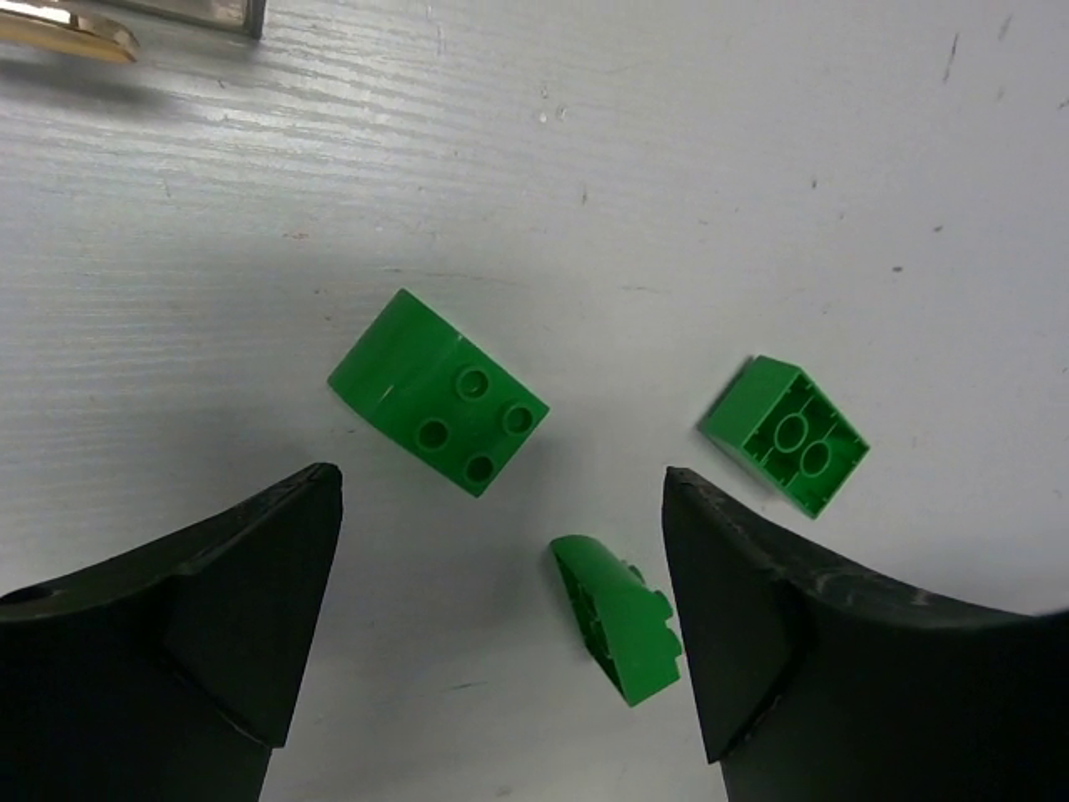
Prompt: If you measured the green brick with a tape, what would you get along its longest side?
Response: ~5.0 centimeters.

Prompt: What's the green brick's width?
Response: ~3.1 centimeters.

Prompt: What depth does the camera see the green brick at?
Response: ~16.3 centimeters.

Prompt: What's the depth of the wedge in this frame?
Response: ~18.9 centimeters.

